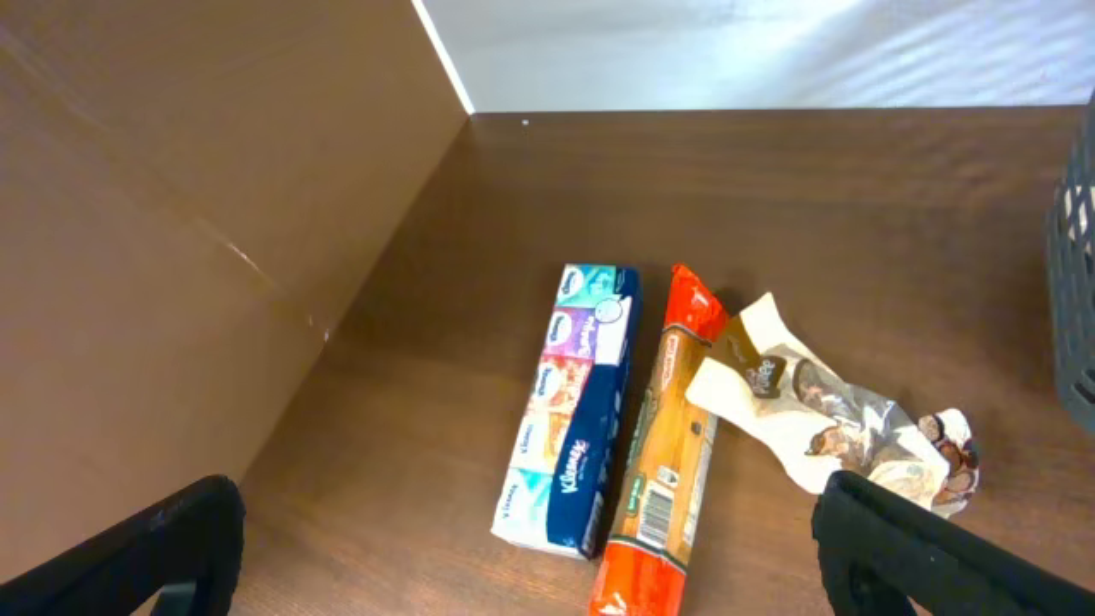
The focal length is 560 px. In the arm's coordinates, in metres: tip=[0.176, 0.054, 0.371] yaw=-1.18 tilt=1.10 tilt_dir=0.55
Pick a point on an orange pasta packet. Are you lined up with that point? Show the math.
Orange pasta packet: at (640, 579)
Going straight down, the gripper lands: below the image
Gap right in the image ≈ -0.033 m
Gap up in the image ≈ 0.042 m
Image right, in the arm's axes = (cos(yaw), sin(yaw)) = (cos(-1.18), sin(-1.18)) = (0.381, -0.925)
Image up, in the arm's axes = (-sin(yaw), cos(yaw)) = (0.925, 0.381)
Move = gap right * image right + gap up * image up = -0.033 * (0.381, -0.925) + 0.042 * (0.925, 0.381) = (0.026, 0.047) m
New position = tip + move = (0.176, 0.054) + (0.026, 0.047) = (0.202, 0.101) m
Distance to move = sqrt(0.026^2 + 0.047^2) = 0.054 m
Lined up (within 0.02 m)? 0.054 >= 0.02, so no
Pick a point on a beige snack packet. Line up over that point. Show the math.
Beige snack packet: at (830, 426)
Going straight down, the gripper lands: below the image
Gap right in the image ≈ 0.116 m
Gap up in the image ≈ 0.140 m
Image right, in the arm's axes = (cos(yaw), sin(yaw)) = (cos(-1.18), sin(-1.18)) = (0.381, -0.925)
Image up, in the arm's axes = (-sin(yaw), cos(yaw)) = (0.925, 0.381)
Move = gap right * image right + gap up * image up = 0.116 * (0.381, -0.925) + 0.140 * (0.925, 0.381) = (0.174, -0.054) m
New position = tip + move = (0.176, 0.054) + (0.174, -0.054) = (0.350, 0.000) m
Distance to move = sqrt(0.174^2 + (-0.054)^2) = 0.182 m
Lined up to begin with (within 0.02 m)? 0.182 >= 0.02, so no
